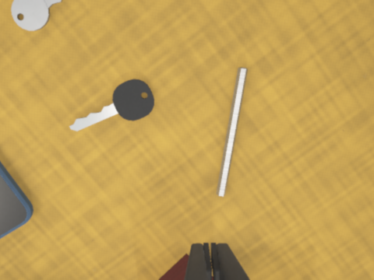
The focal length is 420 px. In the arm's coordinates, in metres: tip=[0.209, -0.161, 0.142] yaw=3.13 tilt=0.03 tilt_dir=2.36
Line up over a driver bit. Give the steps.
Driver bit: pixel (231, 131)
Going straight down, the gripper lands at: (196, 171)
Error right in the picture ≈ 0.022 m
Error up in the picture ≈ 0.028 m
Picture right, in the arm's axes = (cos(yaw), sin(yaw)) = (cos(3.13), sin(3.13)) = (-1.000, 0.012)
Picture up, in the arm's axes = (-sin(yaw), cos(yaw)) = (-0.012, -1.000)
Move = error right * picture right + error up * picture up = 0.022 * (-1.000, 0.012) + 0.028 * (-0.012, -1.000) = (-0.022, -0.028) m
Goal = tip + move = (0.209, -0.161) + (-0.022, -0.028) = (0.187, -0.189) m
Length of the move = sqrt((-0.022)^2 + (-0.028)^2) = 0.036 m
Lined up before moving (within 0.02 m)? 0.036 >= 0.02, so no
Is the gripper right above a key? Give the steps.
Key: pixel (122, 104)
Going straight down, the gripper lands at: (196, 171)
Error right in the picture ≈ -0.047 m
Error up in the picture ≈ 0.045 m
Picture right, in the arm's axes = (cos(yaw), sin(yaw)) = (cos(3.13), sin(3.13)) = (-1.000, 0.012)
Picture up, in the arm's axes = (-sin(yaw), cos(yaw)) = (-0.012, -1.000)
Move = error right * picture right + error up * picture up = -0.047 * (-1.000, 0.012) + 0.045 * (-0.012, -1.000) = (0.046, -0.046) m
Goal = tip + move = (0.209, -0.161) + (0.046, -0.046) = (0.255, -0.207) m
Length of the move = sqrt(0.046^2 + (-0.046)^2) = 0.065 m
Lined up (within 0.02 m)? 0.065 >= 0.02, so no
